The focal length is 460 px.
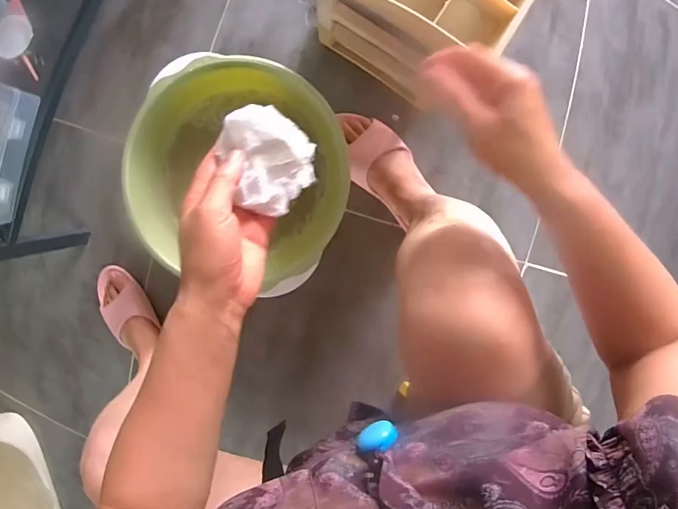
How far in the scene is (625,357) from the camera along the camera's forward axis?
0.964ft

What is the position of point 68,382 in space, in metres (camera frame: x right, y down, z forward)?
(-0.509, 0.260, 0.745)

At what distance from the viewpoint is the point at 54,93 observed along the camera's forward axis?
470mm

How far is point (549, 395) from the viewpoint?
13.39 inches

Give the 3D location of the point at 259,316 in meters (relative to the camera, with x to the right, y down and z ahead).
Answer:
(-0.128, 0.102, 0.742)

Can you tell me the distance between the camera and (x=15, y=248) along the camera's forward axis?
52.2cm

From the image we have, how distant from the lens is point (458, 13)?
411mm

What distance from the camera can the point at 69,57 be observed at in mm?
460

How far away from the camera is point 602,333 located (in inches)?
11.88

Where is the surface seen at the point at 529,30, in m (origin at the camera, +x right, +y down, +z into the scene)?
(0.323, -0.365, 0.655)

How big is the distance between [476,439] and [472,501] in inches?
1.99

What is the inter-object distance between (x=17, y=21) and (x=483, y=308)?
0.602 m

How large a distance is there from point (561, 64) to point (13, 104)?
81.6cm

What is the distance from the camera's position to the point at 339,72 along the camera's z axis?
680mm

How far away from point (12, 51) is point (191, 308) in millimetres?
429

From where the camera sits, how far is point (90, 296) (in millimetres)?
722
